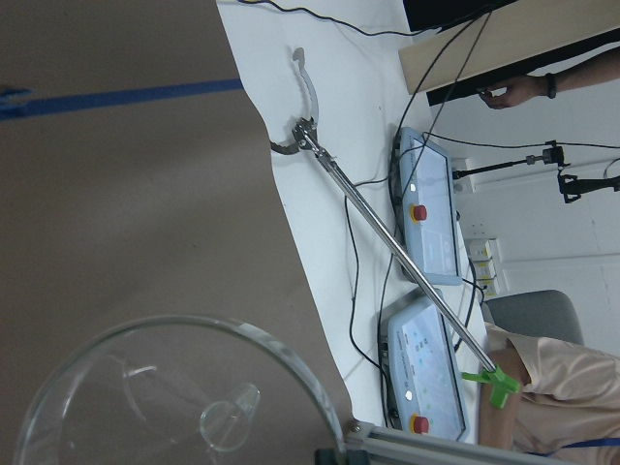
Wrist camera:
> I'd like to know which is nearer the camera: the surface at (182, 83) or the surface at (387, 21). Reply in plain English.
Comparing how far the surface at (182, 83) and the surface at (387, 21) are from the camera, the nearer is the surface at (182, 83).
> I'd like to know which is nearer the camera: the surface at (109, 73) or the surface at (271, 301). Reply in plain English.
Comparing how far the surface at (109, 73) and the surface at (271, 301) are from the camera, the nearer is the surface at (109, 73).
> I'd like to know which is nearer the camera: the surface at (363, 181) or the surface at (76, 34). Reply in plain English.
Comparing how far the surface at (363, 181) and the surface at (76, 34) are from the camera, the nearer is the surface at (76, 34).
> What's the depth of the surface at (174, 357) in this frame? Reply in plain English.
Seen from the camera, the surface at (174, 357) lies at a depth of 21.1 cm.
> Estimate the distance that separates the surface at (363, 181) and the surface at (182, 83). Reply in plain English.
Going straight from the surface at (363, 181) to the surface at (182, 83) covers 44.0 cm.
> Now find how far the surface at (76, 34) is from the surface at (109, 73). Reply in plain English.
The actual distance between the surface at (109, 73) and the surface at (76, 34) is close to 3.1 cm.
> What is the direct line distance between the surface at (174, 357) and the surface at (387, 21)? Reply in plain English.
The direct distance between the surface at (174, 357) and the surface at (387, 21) works out to 87.0 cm.
